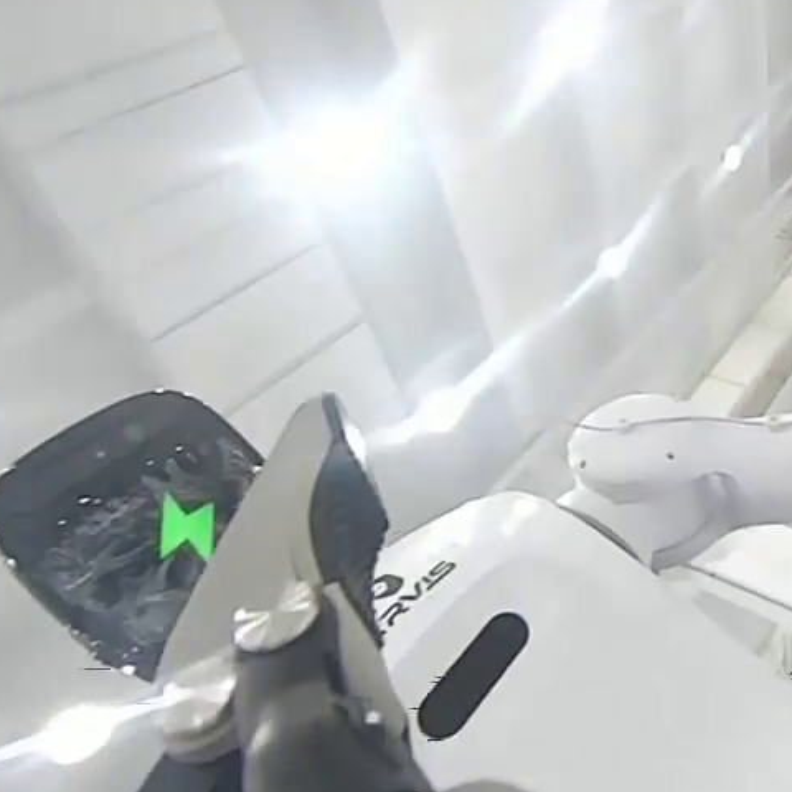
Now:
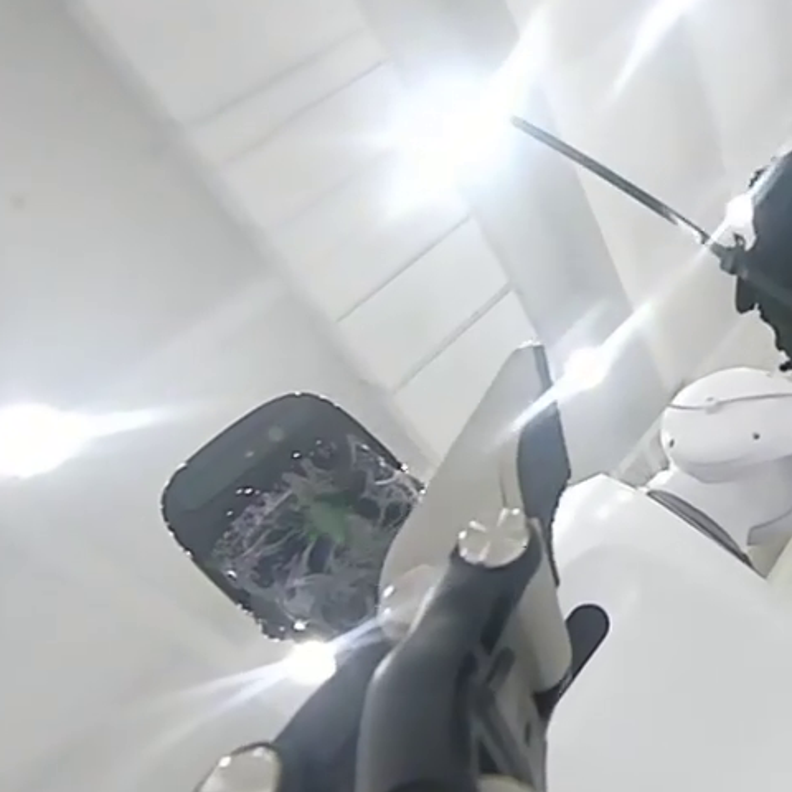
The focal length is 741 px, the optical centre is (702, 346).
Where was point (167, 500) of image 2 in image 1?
out of view
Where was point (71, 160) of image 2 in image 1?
out of view
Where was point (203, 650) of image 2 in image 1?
out of view
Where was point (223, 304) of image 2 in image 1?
[9, 311]
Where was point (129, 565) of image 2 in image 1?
out of view
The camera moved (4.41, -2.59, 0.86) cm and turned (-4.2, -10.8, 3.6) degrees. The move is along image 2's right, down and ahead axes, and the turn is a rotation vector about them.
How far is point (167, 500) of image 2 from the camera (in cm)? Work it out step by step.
In image 1: out of view, so can't triangulate
Estimated depth ≈ 53.0 cm
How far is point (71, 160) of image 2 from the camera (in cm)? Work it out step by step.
In image 1: out of view, so can't triangulate
Estimated depth ≈ 360.7 cm
